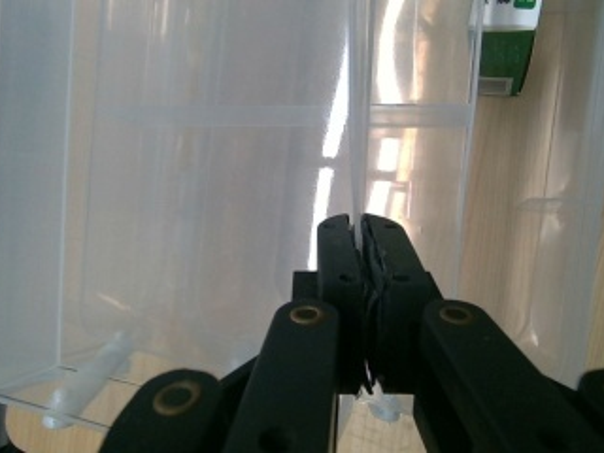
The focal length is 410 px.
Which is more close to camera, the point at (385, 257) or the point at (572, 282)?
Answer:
the point at (385, 257)
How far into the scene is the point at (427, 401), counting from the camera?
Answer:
2.9 inches
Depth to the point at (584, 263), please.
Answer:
9.1 inches
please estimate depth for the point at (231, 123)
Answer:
8.0 inches
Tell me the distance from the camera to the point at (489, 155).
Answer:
10.0 inches
